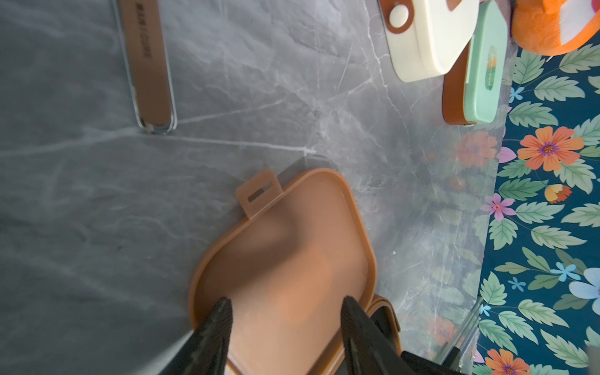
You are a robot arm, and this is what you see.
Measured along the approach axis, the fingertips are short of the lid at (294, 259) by 0.027 m.
